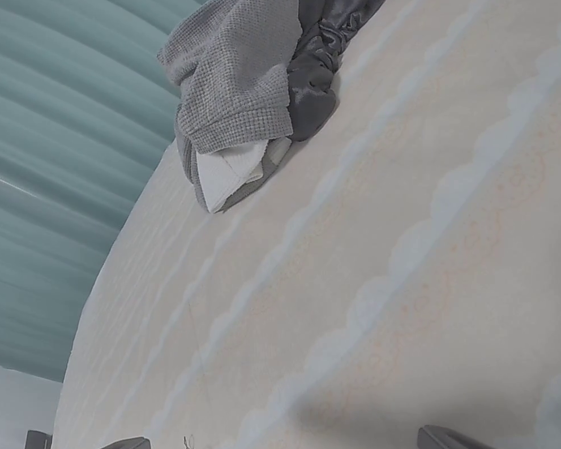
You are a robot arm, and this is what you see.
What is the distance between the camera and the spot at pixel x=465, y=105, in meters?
0.126 m

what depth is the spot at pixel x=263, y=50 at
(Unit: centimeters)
22.7 cm

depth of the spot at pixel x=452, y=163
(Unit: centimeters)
11.7 cm

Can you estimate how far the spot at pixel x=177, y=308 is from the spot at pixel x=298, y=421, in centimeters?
19.0 cm

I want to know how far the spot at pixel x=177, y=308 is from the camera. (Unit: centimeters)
26.4 cm

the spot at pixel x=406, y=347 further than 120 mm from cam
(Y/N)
N

